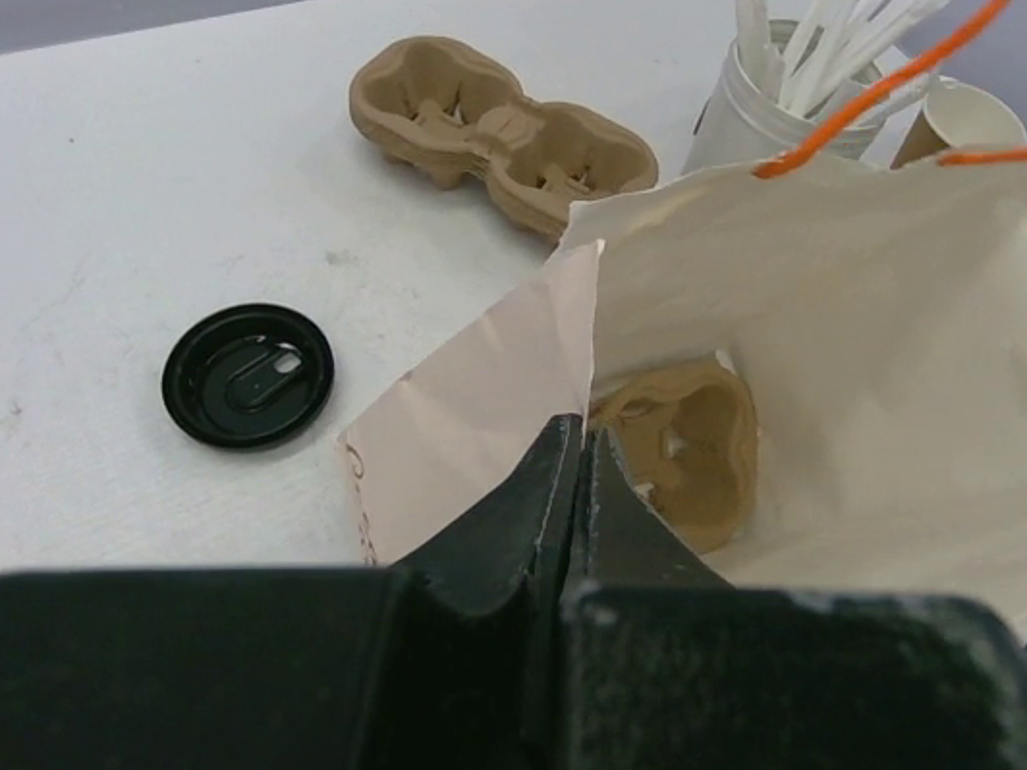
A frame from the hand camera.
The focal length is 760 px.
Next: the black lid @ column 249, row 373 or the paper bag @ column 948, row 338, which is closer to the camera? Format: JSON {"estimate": "paper bag"}
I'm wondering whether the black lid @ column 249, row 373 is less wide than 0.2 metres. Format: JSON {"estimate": true}
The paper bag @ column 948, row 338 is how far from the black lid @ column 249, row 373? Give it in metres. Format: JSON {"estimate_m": 0.370}
